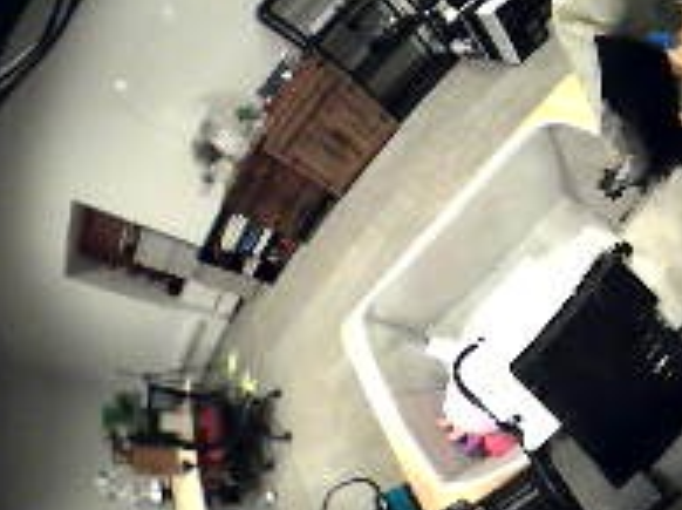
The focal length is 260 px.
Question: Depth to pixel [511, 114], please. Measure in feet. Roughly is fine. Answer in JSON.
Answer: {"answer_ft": 4}

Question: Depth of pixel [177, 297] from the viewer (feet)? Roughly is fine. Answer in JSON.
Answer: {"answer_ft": 10}

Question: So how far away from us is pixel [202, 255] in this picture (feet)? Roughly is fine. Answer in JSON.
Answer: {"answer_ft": 8}

